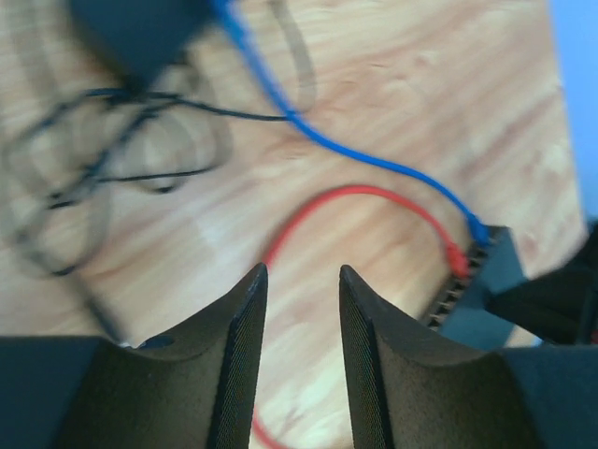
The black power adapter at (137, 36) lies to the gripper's left.
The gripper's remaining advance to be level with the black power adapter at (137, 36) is 74 mm.
